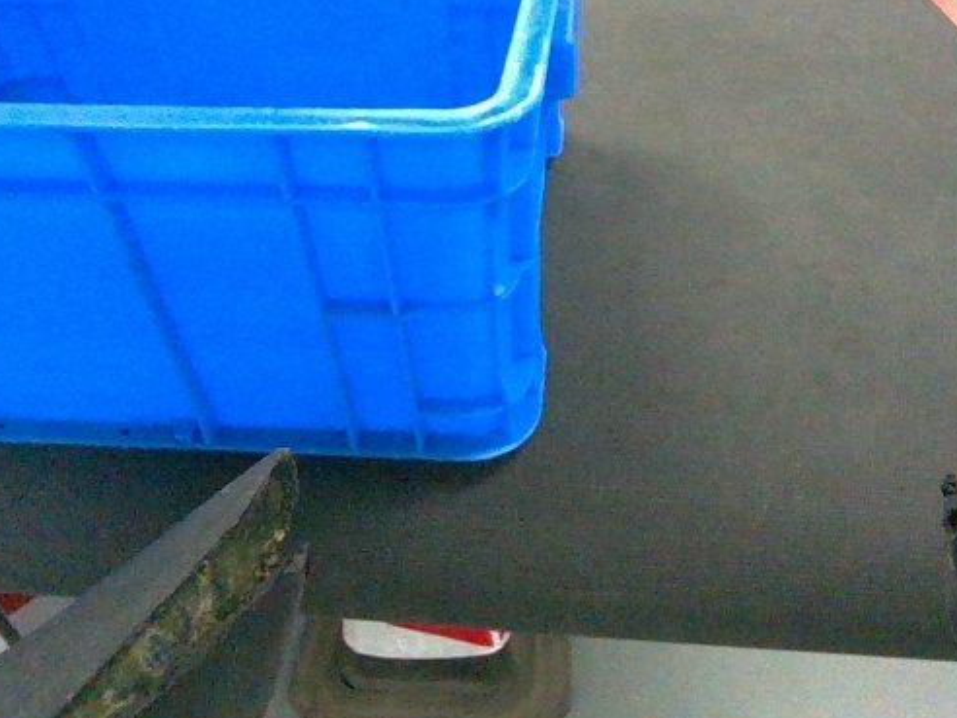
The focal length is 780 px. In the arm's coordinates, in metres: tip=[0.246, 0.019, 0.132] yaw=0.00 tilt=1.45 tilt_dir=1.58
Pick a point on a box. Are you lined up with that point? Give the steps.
Box: at (232, 144)
Where the gripper would land, going straight down: below the picture
Error right in the picture: about -0.109 m
Error up in the picture: about 0.148 m
Picture right, in the arm's axes = (cos(yaw), sin(yaw)) = (cos(0.00), sin(0.00)) = (1.000, 0.000)
Picture up, in the arm's axes = (-sin(yaw), cos(yaw)) = (0.000, 1.000)
Move = error right * picture right + error up * picture up = -0.109 * (1.000, 0.000) + 0.148 * (0.000, 1.000) = (-0.109, 0.148) m
Target = tip + move = (0.246, 0.019) + (-0.109, 0.148) = (0.137, 0.167) m
Distance to move = sqrt((-0.109)^2 + 0.148^2) = 0.184 m
Lined up (within 0.02 m)? 0.184 >= 0.02, so no
